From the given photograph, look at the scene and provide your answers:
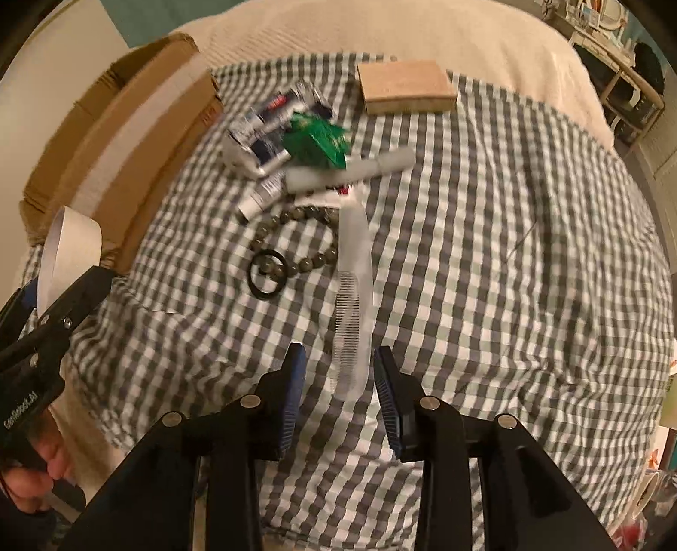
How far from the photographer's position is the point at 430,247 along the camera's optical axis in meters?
0.20

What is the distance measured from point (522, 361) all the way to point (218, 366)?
0.803 feet

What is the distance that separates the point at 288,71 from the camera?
0.29 metres

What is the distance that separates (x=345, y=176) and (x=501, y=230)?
14.9cm

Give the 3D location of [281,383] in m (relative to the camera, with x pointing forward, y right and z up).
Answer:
(0.085, -0.020, -0.037)

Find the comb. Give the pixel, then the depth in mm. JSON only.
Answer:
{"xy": [354, 305], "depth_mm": 199}

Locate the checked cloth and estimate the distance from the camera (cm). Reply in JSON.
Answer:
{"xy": [512, 252], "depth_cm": 19.7}

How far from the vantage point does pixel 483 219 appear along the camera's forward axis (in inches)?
8.13

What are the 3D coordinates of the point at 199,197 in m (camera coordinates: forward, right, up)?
(0.246, -0.147, 0.084)

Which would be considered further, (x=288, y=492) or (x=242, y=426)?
(x=288, y=492)

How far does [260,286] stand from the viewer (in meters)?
0.21

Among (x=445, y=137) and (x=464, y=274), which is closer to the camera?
(x=464, y=274)

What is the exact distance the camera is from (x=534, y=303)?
0.18 meters

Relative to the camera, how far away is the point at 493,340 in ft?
0.57

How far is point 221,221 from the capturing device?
0.23 metres

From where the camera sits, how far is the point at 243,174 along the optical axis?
24.1 centimetres

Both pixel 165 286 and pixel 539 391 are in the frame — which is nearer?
pixel 539 391

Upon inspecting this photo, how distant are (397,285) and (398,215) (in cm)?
6.2

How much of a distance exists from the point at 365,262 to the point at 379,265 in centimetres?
1.2
